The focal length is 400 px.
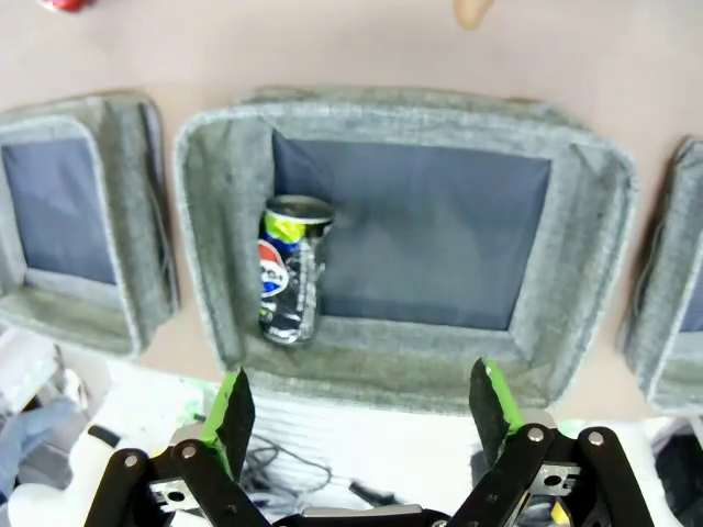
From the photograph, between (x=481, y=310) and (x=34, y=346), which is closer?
(x=481, y=310)

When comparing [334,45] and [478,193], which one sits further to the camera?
[478,193]

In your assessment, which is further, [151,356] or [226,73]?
[151,356]

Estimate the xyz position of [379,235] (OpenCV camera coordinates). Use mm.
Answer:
(24, -30, 314)

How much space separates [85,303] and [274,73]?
12.91 inches

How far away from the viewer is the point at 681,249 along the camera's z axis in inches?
9.06

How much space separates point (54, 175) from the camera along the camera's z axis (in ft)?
1.073

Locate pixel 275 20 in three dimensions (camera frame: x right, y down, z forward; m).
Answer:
(-0.053, -0.183, 0.247)

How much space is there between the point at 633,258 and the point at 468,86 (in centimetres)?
20.7

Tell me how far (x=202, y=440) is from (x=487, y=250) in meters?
0.264

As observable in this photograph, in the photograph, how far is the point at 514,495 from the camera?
0.233 feet

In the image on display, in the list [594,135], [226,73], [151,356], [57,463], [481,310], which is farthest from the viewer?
[57,463]

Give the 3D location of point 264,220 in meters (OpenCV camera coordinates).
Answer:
(-0.059, -0.037, 0.274)

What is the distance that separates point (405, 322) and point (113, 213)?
0.837ft

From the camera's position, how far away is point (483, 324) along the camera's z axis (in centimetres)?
33.9

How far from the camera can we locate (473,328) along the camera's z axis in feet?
1.124

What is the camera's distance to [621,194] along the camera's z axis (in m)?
0.207

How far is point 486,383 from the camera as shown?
11.8cm

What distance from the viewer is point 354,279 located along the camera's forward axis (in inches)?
13.27

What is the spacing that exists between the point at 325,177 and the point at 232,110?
107 millimetres

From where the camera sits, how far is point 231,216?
11.91 inches

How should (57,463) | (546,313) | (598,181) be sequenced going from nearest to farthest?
(598,181), (546,313), (57,463)

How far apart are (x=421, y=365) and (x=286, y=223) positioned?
180 millimetres
